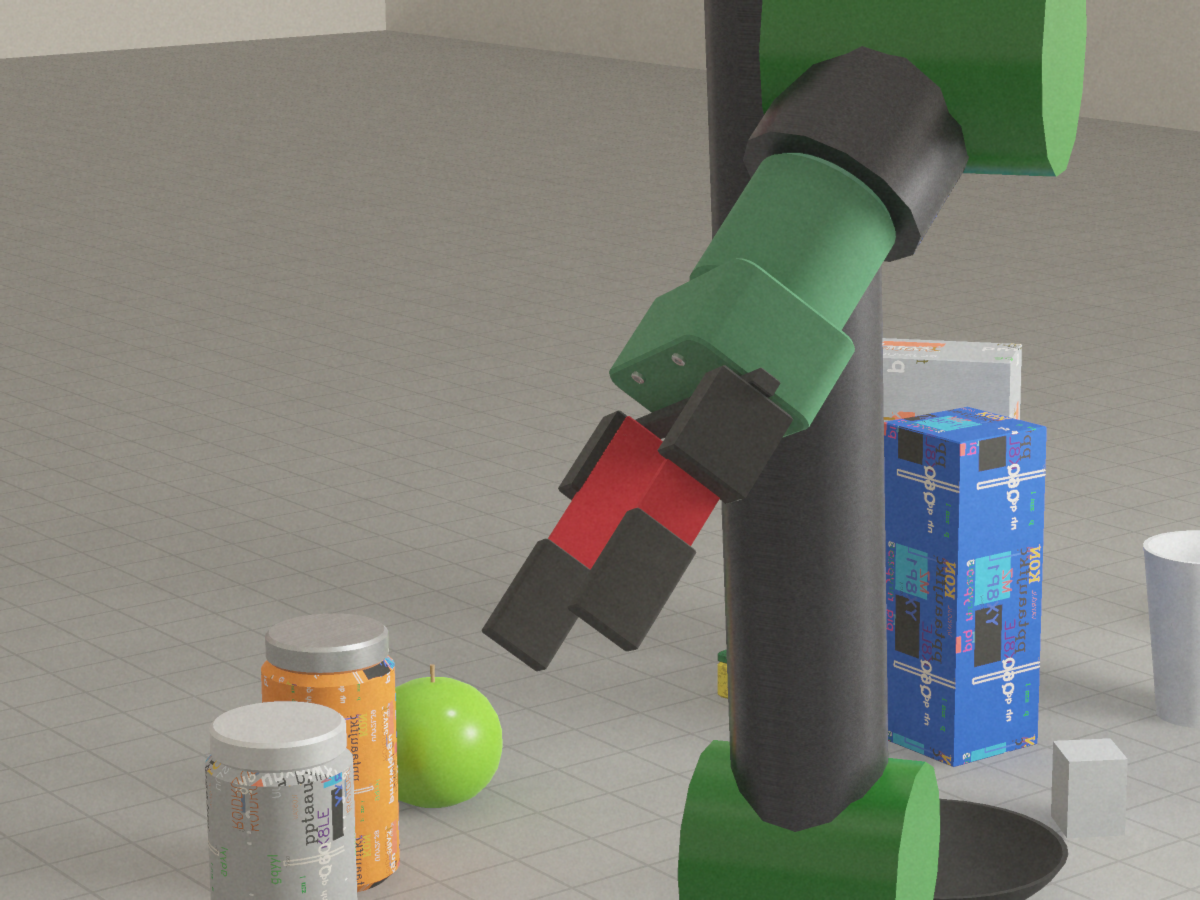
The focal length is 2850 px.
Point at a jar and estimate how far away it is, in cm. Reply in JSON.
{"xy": [280, 804], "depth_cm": 135.5}
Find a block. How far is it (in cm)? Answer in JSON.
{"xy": [1089, 788], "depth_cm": 157.6}
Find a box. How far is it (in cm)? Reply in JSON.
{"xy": [963, 582], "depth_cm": 166.9}
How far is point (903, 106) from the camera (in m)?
0.946
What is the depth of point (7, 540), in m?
2.210
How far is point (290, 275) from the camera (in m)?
3.343
